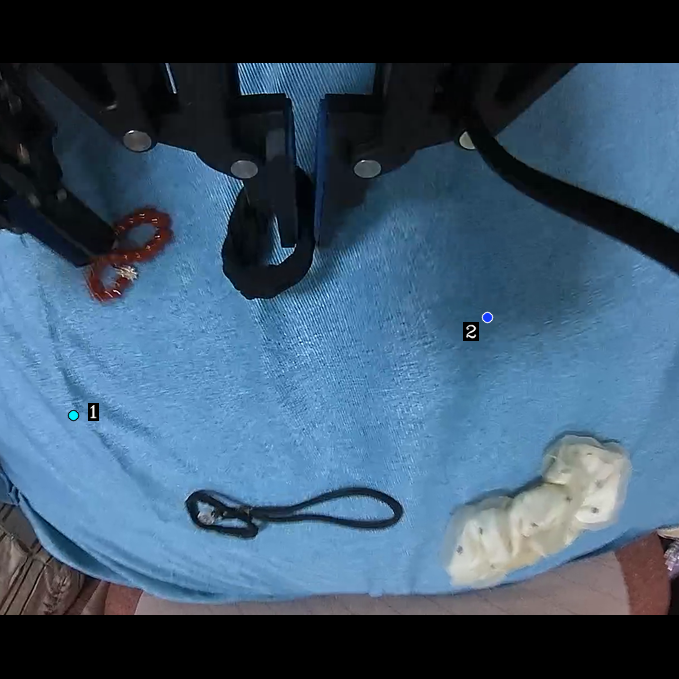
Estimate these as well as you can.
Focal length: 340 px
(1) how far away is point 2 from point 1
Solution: A straight line from point 1 to point 2 would be 25.1cm long.
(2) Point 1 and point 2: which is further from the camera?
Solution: Between point 1 and point 2, the one lying at greater depth is point 1.
